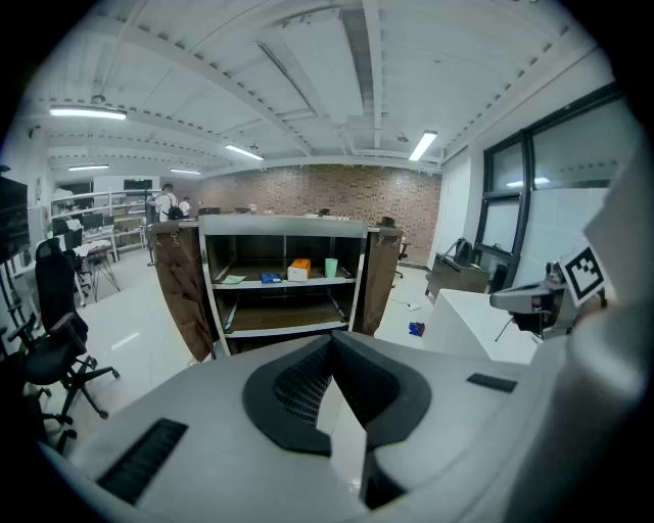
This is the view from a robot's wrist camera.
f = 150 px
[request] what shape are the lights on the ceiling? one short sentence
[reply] they're long, thin strips.
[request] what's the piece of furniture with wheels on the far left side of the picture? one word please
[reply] chair
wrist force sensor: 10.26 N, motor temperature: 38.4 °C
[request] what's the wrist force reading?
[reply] it's 10.26 N
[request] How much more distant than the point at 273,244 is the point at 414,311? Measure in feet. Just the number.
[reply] 2.7
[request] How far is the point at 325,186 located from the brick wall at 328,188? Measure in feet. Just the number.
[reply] 0.3
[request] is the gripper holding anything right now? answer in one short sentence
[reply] no, it doesn't look like it's holding anything.
